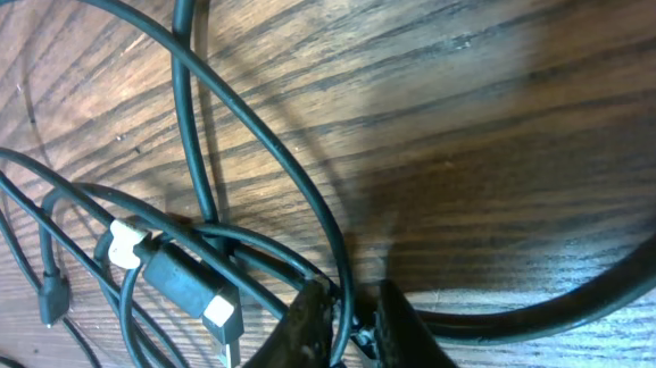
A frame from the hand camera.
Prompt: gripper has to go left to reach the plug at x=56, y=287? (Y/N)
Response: Y

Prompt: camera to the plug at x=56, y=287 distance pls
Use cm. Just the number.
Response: 17.8

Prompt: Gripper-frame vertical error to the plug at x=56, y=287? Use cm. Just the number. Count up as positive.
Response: -5.9

